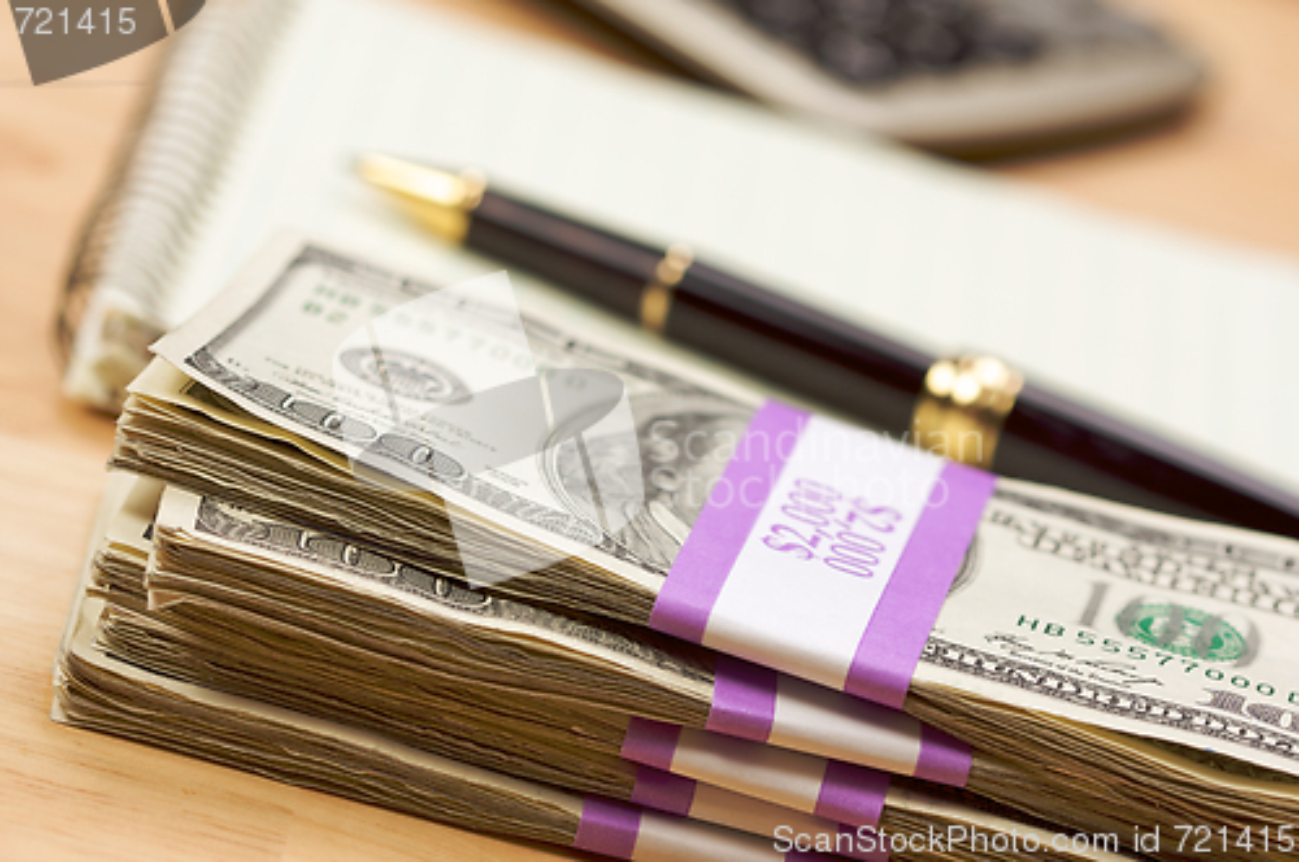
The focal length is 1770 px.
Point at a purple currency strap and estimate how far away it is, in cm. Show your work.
Location: (918, 588)
Opposite edges: (869, 699), (972, 468)
Apparent size = sqrt((972 - 869)^2 + (699 - 468)^2) = 253 px
Actual size ≈ 4.5 cm
Depth = focal length * actual size / apparent size = 1770 * 4.5 / 253 = 31.5 cm
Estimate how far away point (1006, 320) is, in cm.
43.3
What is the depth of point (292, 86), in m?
0.46
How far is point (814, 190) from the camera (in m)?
0.47
